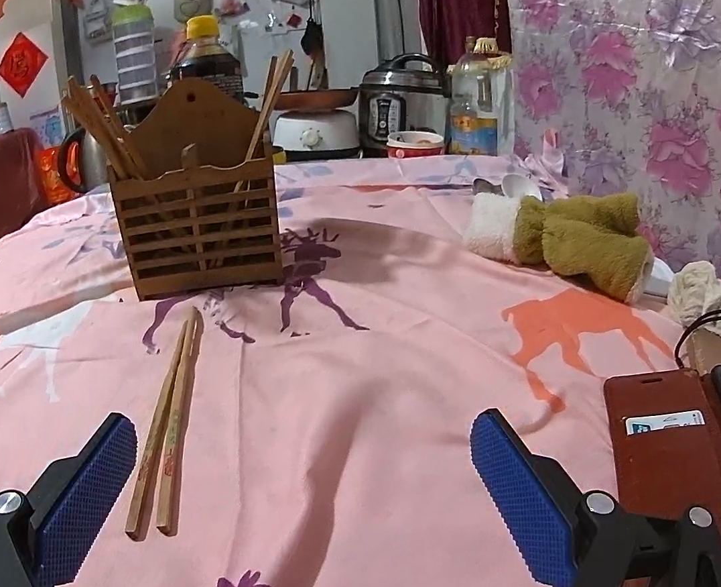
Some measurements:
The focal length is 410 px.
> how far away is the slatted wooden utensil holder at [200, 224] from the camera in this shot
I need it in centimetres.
33.1
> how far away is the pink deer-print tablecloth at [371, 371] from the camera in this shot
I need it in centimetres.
25.3
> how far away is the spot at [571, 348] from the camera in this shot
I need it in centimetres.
27.1
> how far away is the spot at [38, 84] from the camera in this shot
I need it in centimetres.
168.2
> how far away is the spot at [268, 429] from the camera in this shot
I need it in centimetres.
21.5
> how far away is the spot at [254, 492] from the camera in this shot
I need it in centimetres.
17.7
